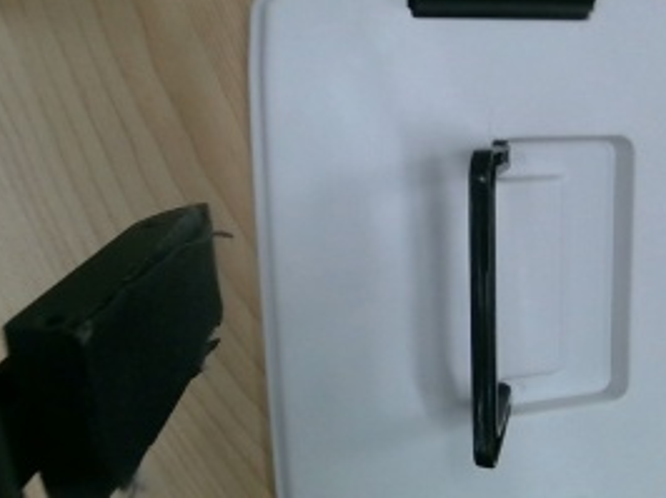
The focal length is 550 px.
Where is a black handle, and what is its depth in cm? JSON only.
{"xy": [491, 391], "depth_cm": 17.4}
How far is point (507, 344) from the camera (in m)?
0.21
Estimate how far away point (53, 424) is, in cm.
6.1
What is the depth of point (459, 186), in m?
0.20
